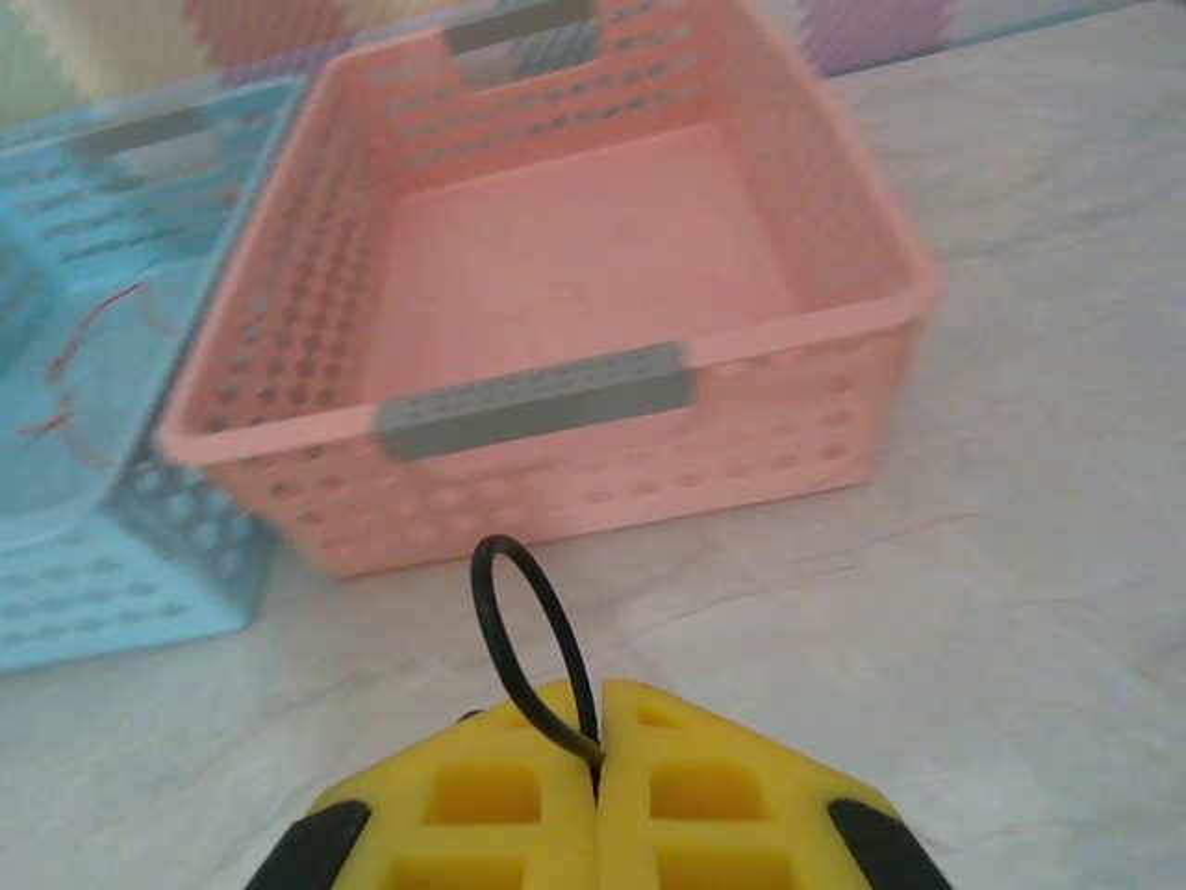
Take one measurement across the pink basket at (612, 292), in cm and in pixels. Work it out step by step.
Physical size ≈ 21.0 cm
Opposite edges: (201, 333), (897, 207)
Size in the image = sqrt((897 - 201)^2 + (333 - 207)^2) = 707 px
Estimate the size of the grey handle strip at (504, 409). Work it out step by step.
Physical size ≈ 7.8 cm
Opposite edges: (381, 434), (690, 372)
Size in the image = sqrt((690 - 381)^2 + (434 - 372)^2) = 315 px
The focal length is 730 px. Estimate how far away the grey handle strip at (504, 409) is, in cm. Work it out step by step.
Depth = focal length * physical size / size in the image = 730 * 7.8 / 315 = 18.1 cm
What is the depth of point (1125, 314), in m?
0.264
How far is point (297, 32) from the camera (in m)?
0.424
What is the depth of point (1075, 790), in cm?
17.2
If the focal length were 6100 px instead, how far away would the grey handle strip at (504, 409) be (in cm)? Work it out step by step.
Depth = focal length * physical size / size in the image = 6100 * 7.8 / 315 = 151.0 cm
